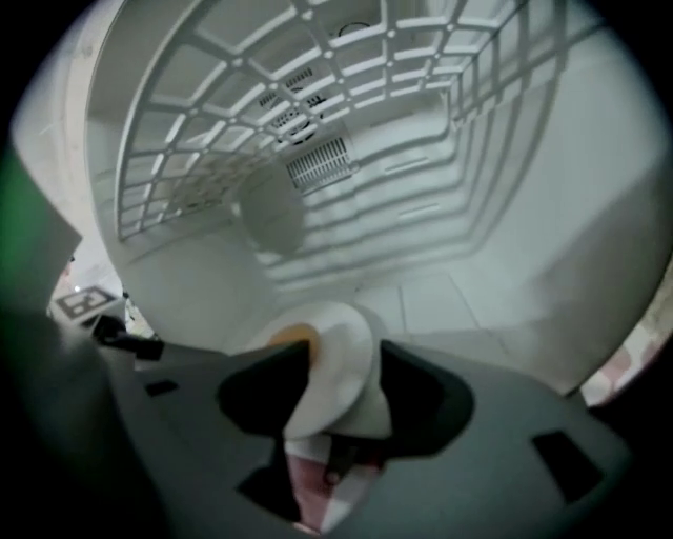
[request] Depth reading at the small vent @ (323,163)? Use cm. Just the number.
[reply] 18.4
[request] ok so point (409,247) and point (286,131), which one is further away from the camera in this shot
[reply] point (409,247)
[request] distance from camera to point (339,334)? Use cm. Just the number.
[reply] 15.3
[request] Pick the nearer of point (299,296) and point (304,174).
[reply] point (304,174)
[request] Could you estimate how far point (414,173) is from the camera? Use cm. Just the number.
[reply] 16.4
[request] the camera and point (399,194) less than 50 cm apart? Answer yes or no.
[reply] Yes.
[request] I'd like to know the distance between the small vent @ (323,163) and point (286,131). Use cm. Just the number.
[reply] 7.9
